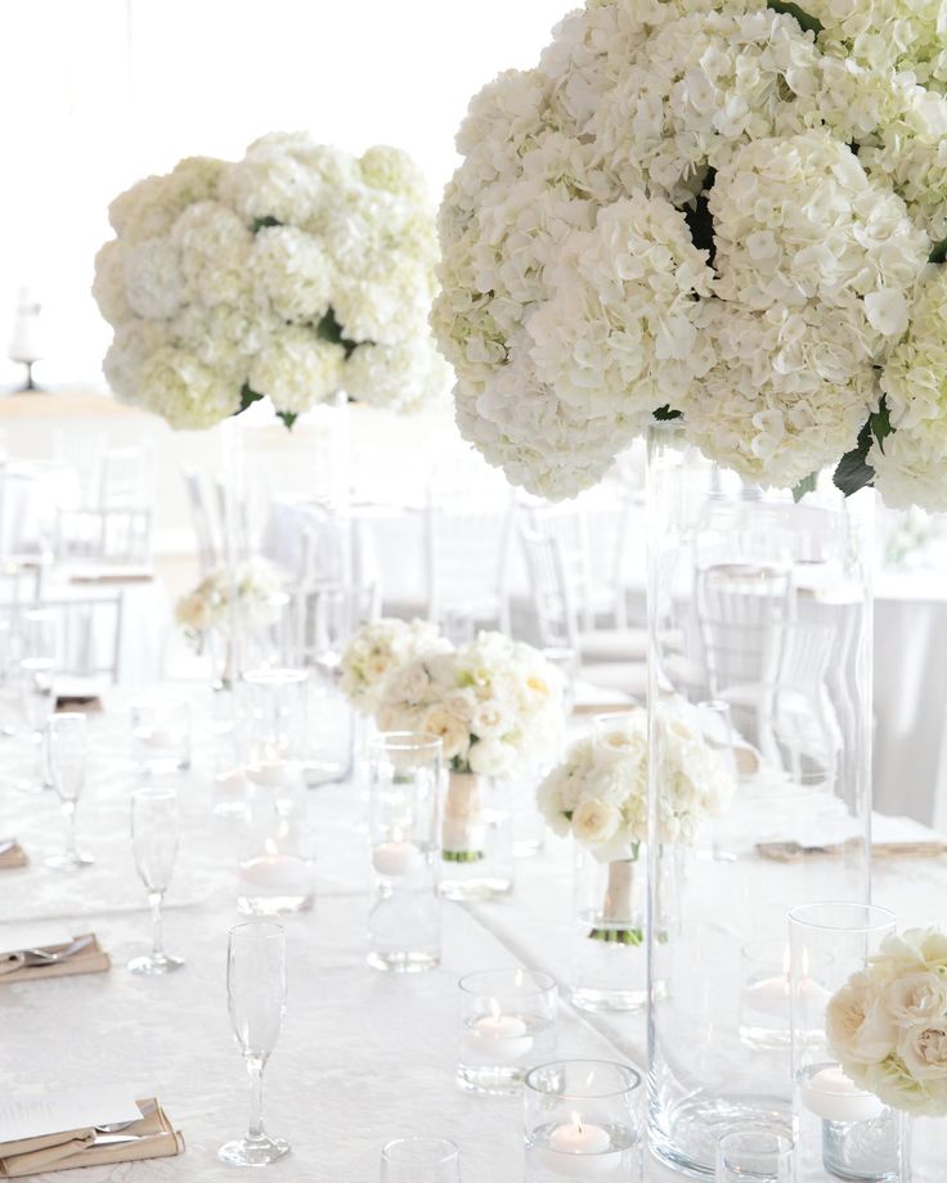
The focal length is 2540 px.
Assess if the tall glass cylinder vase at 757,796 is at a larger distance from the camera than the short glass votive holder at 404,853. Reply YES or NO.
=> NO
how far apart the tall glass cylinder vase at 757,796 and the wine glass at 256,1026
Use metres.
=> approx 0.490 m
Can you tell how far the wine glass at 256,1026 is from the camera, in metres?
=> About 2.267 m.
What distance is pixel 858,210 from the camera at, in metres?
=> Roughly 1.987 m from the viewpoint.
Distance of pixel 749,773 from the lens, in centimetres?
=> Roughly 222.8 cm from the viewpoint.
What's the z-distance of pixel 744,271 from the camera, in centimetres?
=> The camera is 202.0 cm from pixel 744,271.
